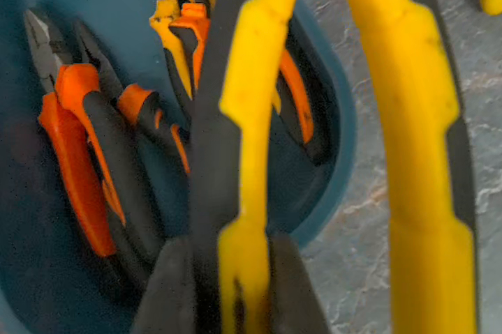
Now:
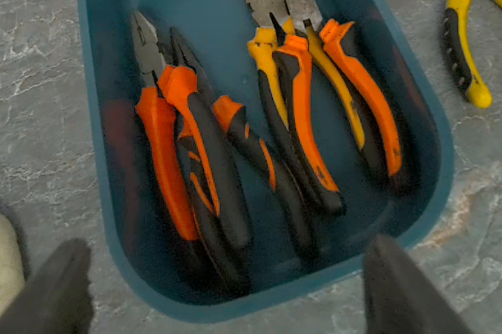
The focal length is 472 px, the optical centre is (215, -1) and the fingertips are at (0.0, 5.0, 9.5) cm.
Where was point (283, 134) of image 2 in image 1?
[192, 117]
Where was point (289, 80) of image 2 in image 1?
[190, 55]
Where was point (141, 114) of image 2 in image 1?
[44, 125]
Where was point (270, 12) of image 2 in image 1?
out of view
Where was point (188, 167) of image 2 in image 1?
[98, 174]
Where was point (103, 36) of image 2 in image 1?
out of view
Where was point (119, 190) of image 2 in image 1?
[19, 221]
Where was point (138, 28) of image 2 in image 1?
[31, 29]
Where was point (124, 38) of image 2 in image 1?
[20, 43]
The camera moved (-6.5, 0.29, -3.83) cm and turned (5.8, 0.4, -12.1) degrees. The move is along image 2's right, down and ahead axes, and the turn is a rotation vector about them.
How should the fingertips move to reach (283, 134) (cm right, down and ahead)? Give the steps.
Same point in image 1: (192, 117)
Lens distortion: small
Corrected for the turn = (192, 117) rotated by (-5.8, -0.4, 12.1) degrees = (158, 161)
Disparity in x = 158 - 283 = -125 px
Pixels from centre = 158 - 215 = -57 px
Depth = (focal length * move right - pixels from centre * move ahead) / disparity = (472 * (-6.5) - (-57) * (-3.83)) / (-125) = (-3068 - 218.31) / (-125) = -3286.31 / (-125) = 26.3 cm
Right of the camera ≈ 3.8 cm
Down from the camera ≈ 7.1 cm
Offset = (right, down, depth) - fingertips = (3.8, 7.1, 26.3) - (0.0, 5.0, 9.5) = (3.8, 2.1, 16.8) cm
If I closed now, would that point be between the fingertips? no
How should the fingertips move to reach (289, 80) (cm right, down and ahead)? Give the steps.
Same point in image 1: (190, 55)
Lens distortion: small
Corrected for the turn = (190, 55) rotated by (-5.8, -0.4, 12.1) degrees = (170, 97)
Disparity in x = 170 - 289 = -119 px
Pixels from centre = 170 - 215 = -45 px
Depth = (focal length * move right - pixels from centre * move ahead) / disparity = (472 * (-6.5) - (-45) * (-3.83)) / (-119) = (-3068 - 172.35) / (-119) = -3240.35 / (-119) = 27.2 cm
Right of the camera ≈ 4.3 cm
Down from the camera ≈ 4.4 cm
Offset = (right, down, depth) - fingertips = (4.3, 4.4, 27.2) - (0.0, 5.0, 9.5) = (4.3, -0.6, 17.7) cm
If I closed now, would that point be between the fingertips? no
